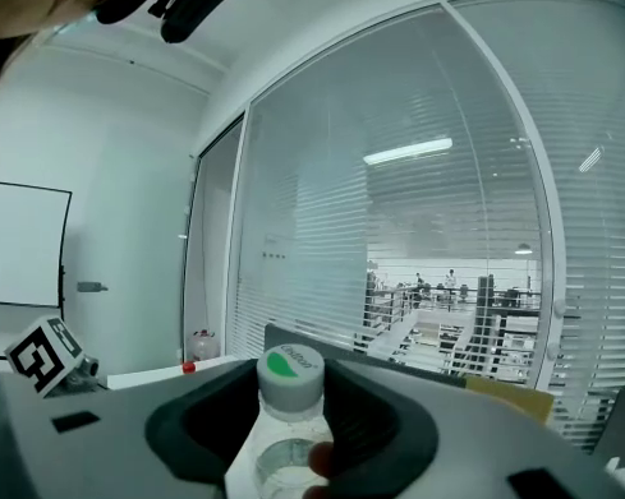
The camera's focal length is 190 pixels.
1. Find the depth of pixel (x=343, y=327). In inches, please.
24.3 inches
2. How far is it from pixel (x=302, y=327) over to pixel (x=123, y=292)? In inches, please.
59.3 inches
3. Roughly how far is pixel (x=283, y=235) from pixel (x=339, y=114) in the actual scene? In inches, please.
21.9 inches
